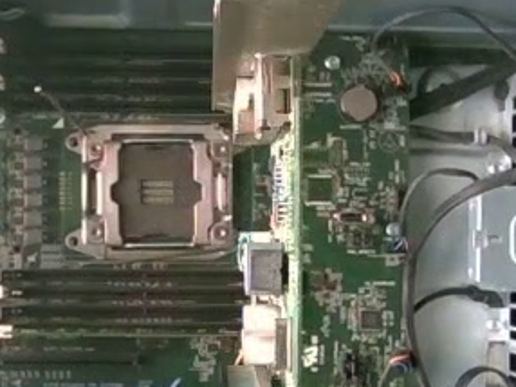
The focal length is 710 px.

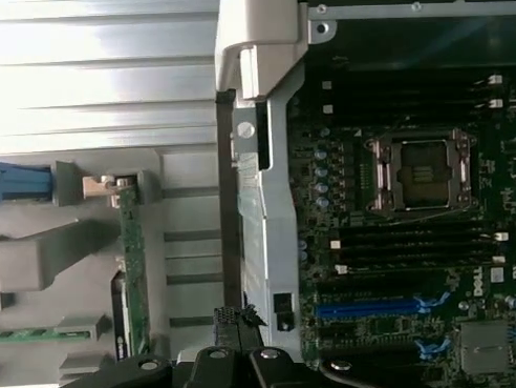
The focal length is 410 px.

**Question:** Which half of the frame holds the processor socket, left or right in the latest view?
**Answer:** Right

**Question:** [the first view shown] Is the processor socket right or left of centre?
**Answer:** Left

